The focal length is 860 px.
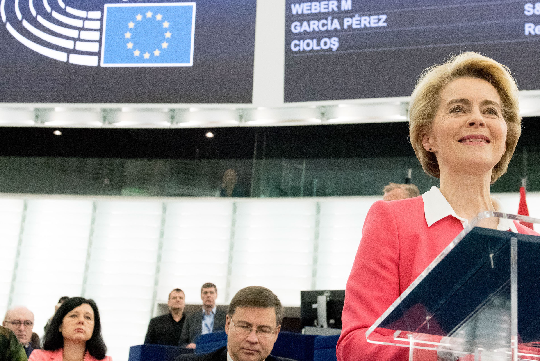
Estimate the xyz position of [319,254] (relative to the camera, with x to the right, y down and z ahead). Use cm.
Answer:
(62, 92, 1065)

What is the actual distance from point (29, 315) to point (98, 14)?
4.51 meters

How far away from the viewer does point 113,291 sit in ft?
36.9

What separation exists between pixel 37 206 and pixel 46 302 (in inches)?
50.6

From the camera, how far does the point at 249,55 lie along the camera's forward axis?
31.9ft

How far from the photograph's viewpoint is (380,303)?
1270mm

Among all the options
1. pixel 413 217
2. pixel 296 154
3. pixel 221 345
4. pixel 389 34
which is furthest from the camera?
pixel 296 154

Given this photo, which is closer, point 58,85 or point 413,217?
point 413,217

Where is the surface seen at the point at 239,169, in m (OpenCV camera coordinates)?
(-0.40, -0.15, 11.11)

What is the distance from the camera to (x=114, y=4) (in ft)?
33.6

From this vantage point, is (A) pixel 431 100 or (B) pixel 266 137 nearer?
(A) pixel 431 100

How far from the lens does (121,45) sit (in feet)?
33.2

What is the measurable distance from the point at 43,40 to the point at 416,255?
966 centimetres

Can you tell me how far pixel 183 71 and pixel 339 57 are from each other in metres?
1.88

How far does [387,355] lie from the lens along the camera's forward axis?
3.79 ft

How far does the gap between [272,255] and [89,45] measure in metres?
3.41

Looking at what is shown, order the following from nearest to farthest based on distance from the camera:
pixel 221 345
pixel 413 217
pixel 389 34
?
pixel 413 217 → pixel 221 345 → pixel 389 34

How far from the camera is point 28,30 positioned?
10.4m

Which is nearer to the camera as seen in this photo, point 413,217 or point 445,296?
point 445,296

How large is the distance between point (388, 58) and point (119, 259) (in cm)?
456

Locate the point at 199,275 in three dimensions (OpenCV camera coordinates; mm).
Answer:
(-905, 1210, 11019)

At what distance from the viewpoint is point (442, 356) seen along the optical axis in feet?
3.61

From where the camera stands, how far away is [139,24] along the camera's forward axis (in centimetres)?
1011
